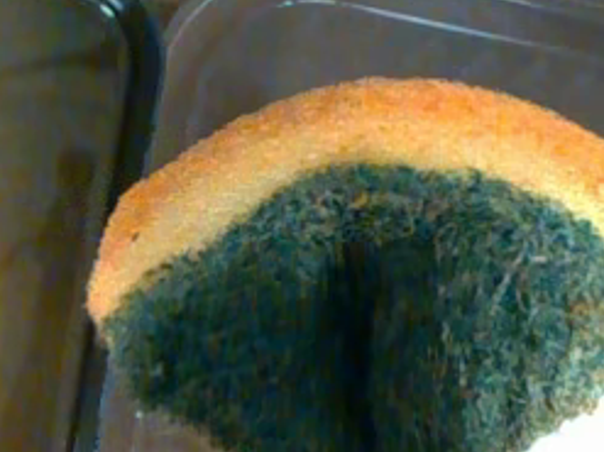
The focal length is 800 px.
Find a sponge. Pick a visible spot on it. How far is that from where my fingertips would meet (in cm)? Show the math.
Where the fingertips would meet: pixel (407, 417), depth ~ 9.5 cm
Sponge: pixel (394, 272), depth ~ 7.3 cm
Ahead = object depth - fingertip depth = 7.3 - 9.5 = -2.2 cm
Right of the fingertips ~ -0.1 cm
Down from the fingertips ~ -2.1 cm
Distance = sqrt(ahead**2 + right**2 + down**2) = sqrt((-2.2)**2 + (-0.1)**2 + (-2.1)**2) = 3.0 cm
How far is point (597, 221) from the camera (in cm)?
7.3
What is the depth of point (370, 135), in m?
0.075
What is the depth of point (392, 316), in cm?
7.2
